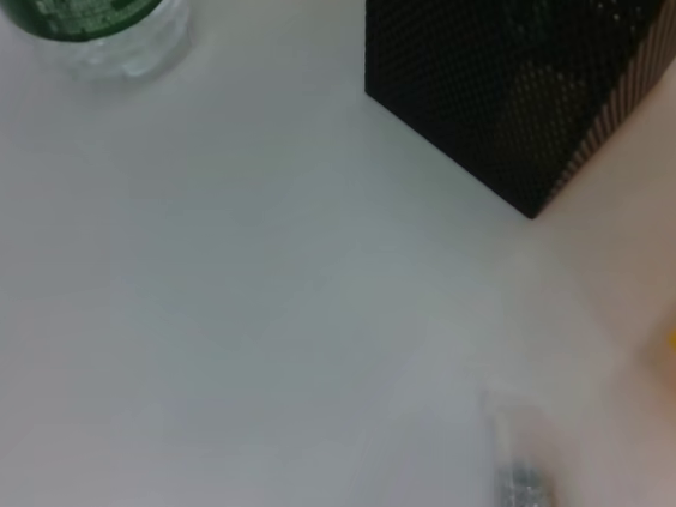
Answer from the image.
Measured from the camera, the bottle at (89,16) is 20.8 centimetres away.
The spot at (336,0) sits 25.4 centimetres from the camera.
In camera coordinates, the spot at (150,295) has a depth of 22.1 centimetres.
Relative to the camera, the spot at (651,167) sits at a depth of 23.0 centimetres.
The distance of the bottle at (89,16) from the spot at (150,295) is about 8.2 centimetres.
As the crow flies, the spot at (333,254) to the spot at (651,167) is 10.4 centimetres.
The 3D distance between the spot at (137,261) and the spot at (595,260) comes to 14.0 centimetres.
